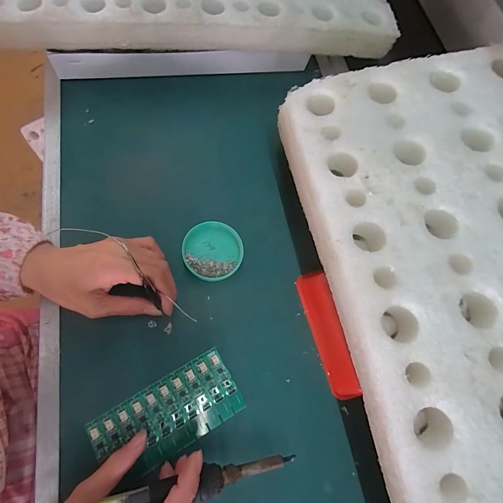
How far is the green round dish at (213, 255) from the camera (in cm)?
33.3
